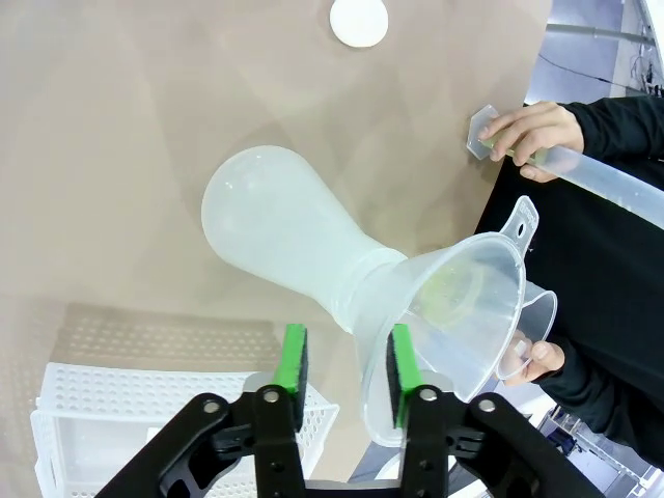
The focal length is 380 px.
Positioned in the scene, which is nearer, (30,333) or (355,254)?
(355,254)

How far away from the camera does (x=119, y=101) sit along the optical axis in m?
0.219

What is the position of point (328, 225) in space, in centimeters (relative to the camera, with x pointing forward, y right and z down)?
(20.7, -0.3, -1.6)

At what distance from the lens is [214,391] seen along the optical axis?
318mm

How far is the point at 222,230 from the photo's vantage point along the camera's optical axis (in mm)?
276

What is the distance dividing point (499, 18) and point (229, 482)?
68.9cm

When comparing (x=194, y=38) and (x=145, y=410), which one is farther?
(x=145, y=410)

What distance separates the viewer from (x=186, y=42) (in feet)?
0.745

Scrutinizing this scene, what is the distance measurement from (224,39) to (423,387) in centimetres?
26.4

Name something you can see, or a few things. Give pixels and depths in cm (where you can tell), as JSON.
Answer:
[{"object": "solutions", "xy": [453, 292], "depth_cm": 17.1}, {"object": "clear funnel", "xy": [457, 312]}]

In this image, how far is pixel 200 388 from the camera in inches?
12.34

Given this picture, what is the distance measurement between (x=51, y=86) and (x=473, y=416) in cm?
29.7

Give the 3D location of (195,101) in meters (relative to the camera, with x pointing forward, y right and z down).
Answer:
(0.249, -0.101, -0.113)

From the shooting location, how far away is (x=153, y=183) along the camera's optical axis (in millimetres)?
256

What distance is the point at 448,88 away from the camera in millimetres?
368

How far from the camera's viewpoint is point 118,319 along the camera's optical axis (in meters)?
0.277

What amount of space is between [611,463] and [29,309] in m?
7.070

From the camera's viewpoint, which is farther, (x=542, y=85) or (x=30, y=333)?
(x=542, y=85)
